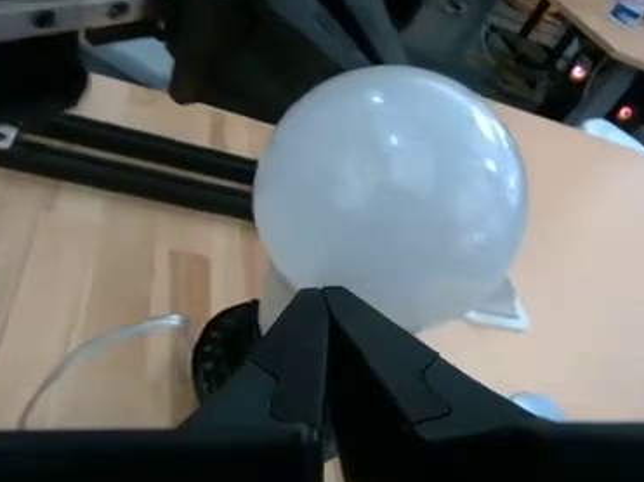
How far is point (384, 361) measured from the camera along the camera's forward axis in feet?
0.248

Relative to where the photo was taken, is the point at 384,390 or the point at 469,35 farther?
the point at 469,35

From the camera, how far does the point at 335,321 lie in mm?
89

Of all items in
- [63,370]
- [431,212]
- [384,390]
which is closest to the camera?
[384,390]

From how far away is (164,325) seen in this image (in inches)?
15.77

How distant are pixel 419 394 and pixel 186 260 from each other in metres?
0.405

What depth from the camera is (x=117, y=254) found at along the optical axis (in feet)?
1.408

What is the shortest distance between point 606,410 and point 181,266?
1.329 ft

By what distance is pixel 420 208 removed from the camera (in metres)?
0.116

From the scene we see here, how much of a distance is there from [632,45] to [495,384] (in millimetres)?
2082

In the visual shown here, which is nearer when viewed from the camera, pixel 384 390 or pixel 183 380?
pixel 384 390

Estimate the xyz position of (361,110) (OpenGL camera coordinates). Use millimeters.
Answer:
(8, 28, -121)

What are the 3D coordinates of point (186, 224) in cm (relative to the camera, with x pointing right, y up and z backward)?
(-11.8, 1.4, -48.2)

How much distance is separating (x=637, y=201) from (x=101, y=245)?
0.874 meters

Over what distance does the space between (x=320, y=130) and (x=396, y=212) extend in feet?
0.079

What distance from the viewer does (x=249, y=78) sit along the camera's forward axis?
0.169 metres

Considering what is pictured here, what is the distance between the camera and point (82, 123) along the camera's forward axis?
1.587 feet

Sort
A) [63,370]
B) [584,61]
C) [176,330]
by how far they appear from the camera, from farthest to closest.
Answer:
[584,61] > [176,330] > [63,370]

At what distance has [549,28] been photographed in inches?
144.40

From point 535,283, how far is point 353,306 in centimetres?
59.4

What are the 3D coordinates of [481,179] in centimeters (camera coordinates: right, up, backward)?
(3.3, 1.3, -11.9)

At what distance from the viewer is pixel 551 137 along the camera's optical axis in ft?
3.301

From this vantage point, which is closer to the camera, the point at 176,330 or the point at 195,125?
the point at 176,330
